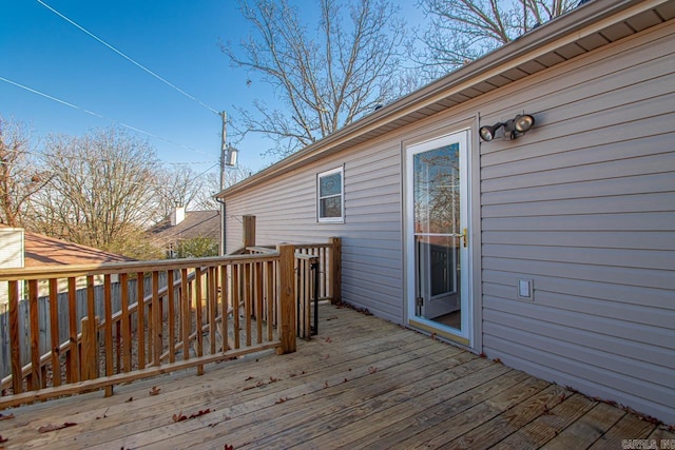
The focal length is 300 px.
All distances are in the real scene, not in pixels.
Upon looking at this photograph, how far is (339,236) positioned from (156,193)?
37.0 feet

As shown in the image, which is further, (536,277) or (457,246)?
(457,246)

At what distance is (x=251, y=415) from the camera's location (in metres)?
1.93

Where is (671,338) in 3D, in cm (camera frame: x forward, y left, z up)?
(182, -200, -68)

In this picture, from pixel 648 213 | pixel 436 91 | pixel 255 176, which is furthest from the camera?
pixel 255 176

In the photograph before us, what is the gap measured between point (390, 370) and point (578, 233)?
1782 mm

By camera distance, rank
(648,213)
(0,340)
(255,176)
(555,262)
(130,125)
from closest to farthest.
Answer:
(648,213), (555,262), (0,340), (255,176), (130,125)

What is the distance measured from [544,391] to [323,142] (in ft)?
12.9

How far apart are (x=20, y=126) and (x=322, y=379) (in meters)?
13.0

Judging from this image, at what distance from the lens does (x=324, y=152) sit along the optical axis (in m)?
4.97

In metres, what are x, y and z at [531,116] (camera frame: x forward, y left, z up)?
(2.44, -1.55, 0.87)

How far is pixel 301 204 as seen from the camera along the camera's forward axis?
20.9 ft

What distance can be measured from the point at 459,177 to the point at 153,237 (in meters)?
13.1

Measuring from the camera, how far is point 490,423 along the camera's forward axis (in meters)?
1.84

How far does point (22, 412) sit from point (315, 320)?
2341 millimetres

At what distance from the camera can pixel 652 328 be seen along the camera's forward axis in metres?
1.89

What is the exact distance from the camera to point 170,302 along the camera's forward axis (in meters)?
2.44

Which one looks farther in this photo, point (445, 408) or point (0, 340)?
point (0, 340)

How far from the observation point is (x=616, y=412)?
195 centimetres

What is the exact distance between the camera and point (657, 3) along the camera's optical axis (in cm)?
171

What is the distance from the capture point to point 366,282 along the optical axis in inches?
173

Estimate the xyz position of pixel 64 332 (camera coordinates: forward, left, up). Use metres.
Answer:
(5.79, 5.19, -2.05)

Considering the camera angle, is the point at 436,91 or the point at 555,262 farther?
the point at 436,91
